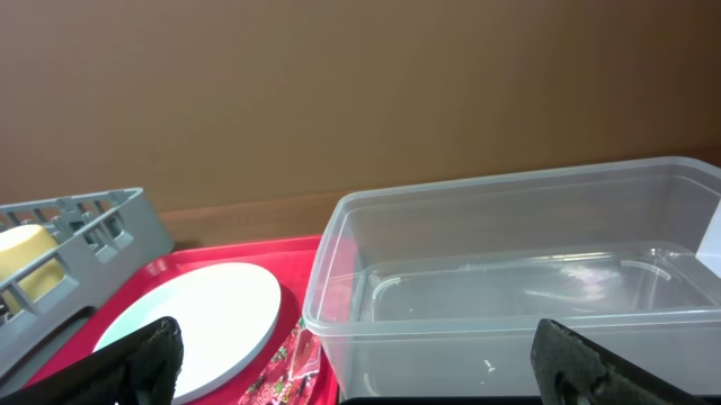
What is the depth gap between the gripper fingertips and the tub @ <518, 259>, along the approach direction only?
245 mm
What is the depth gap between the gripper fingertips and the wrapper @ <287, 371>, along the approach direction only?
139 mm
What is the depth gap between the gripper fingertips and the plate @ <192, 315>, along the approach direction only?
233 mm
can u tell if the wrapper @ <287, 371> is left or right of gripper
Left
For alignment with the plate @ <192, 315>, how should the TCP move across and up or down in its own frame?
Left by 180 mm; down by 204 mm
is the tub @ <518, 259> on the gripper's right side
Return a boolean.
True
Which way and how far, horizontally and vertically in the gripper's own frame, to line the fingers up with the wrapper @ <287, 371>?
Left by 57 mm; down by 178 mm
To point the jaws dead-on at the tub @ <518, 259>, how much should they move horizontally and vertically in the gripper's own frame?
Right by 164 mm; down by 138 mm
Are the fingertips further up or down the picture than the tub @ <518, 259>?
Down
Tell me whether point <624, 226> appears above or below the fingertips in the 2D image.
Above
